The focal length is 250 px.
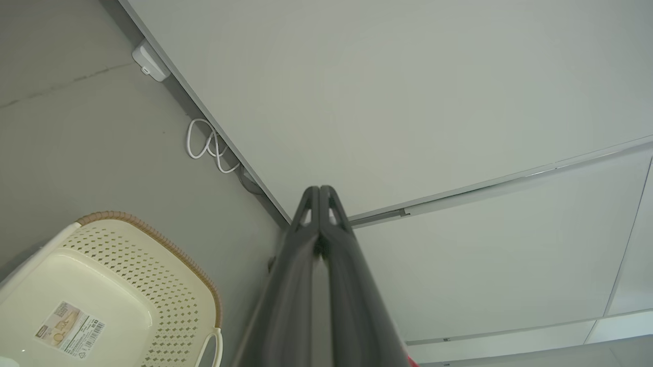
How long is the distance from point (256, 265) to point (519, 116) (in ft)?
2.87

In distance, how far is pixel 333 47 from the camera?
0.59m

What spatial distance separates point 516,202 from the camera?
82.3 cm

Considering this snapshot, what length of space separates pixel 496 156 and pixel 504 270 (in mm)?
595

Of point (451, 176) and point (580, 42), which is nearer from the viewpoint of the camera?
point (580, 42)

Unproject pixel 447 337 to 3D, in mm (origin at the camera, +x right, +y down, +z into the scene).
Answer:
(701, 944, 1436)

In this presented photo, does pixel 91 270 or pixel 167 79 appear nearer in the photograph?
pixel 91 270

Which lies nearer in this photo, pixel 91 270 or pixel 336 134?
pixel 91 270

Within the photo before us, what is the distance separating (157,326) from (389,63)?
2.454 ft

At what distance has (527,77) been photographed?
23.53 inches

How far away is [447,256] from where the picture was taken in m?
1.01

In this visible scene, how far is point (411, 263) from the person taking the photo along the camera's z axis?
1.05 metres

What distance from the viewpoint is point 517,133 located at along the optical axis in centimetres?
68.3

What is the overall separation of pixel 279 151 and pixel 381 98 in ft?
1.11

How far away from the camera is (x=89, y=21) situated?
0.54 metres

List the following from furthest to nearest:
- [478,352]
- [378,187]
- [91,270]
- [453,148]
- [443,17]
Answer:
[478,352] → [378,187] → [453,148] → [443,17] → [91,270]

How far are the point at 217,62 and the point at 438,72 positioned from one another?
0.56 m

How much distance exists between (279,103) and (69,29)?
1.571 feet

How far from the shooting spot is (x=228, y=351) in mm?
598

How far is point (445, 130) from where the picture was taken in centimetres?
69.4

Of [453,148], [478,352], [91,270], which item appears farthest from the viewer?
[478,352]

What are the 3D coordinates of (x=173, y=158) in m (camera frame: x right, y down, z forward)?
(-0.403, -0.050, 0.639)

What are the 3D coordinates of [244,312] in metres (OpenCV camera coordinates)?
(-0.232, 0.376, 0.684)
